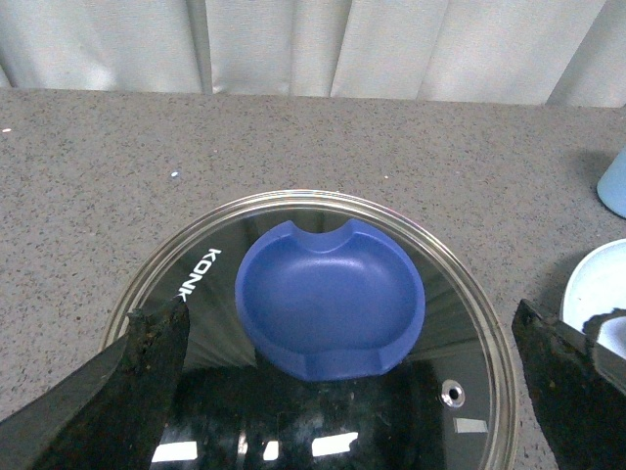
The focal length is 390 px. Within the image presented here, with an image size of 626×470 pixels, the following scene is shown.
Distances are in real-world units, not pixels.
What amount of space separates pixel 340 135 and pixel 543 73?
246mm

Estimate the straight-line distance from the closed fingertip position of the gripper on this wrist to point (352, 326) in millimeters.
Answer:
26

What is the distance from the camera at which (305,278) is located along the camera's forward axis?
0.13 metres

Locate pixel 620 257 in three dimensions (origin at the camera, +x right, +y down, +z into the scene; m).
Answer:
(0.237, 0.012, 0.297)

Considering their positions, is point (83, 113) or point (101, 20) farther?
point (83, 113)

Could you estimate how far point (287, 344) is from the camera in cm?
12.4

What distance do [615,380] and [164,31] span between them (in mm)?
393

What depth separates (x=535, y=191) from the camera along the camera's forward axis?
366mm

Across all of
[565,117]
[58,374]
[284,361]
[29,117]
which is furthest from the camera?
[565,117]

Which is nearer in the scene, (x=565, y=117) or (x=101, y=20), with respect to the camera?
(x=101, y=20)

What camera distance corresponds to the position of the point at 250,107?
394 millimetres

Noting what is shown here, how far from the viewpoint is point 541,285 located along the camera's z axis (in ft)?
0.98

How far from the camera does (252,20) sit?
0.34 metres

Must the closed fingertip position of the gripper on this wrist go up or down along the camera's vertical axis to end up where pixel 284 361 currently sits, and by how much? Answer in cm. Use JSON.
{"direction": "down", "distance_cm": 1.8}

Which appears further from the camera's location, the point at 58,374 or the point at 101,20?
the point at 101,20

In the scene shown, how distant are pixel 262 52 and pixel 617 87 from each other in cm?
42.0

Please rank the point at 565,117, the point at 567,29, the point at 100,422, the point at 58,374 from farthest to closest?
the point at 565,117 → the point at 567,29 → the point at 58,374 → the point at 100,422

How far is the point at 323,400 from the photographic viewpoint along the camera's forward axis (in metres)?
0.14

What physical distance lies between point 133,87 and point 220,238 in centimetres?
29.1

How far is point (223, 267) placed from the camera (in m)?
0.18

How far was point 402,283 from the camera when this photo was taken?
12.8 centimetres

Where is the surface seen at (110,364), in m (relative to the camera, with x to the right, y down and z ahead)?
(-0.038, 0.023, 0.073)

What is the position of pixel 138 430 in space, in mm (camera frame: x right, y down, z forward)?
(-35, 38, 77)

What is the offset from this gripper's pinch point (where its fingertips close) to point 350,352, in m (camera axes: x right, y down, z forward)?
(0.001, 0.015, 0.017)

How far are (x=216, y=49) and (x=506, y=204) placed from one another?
300 mm

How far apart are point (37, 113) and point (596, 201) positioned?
530 mm

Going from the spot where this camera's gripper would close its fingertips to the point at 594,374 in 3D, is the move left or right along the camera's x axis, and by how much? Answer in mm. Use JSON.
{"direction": "right", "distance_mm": 43}
